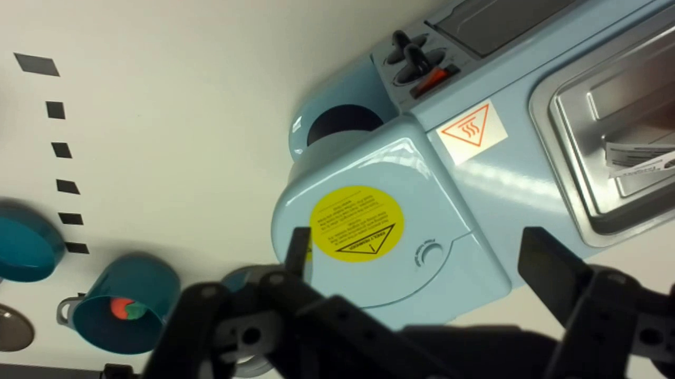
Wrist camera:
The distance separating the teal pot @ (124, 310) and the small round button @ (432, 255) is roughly 448mm.
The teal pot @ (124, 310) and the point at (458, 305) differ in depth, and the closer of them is the point at (458, 305).
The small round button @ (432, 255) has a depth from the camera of 279mm.
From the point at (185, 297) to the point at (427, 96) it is 180mm.
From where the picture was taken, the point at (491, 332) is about 96mm away.
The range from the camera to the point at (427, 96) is 233mm.
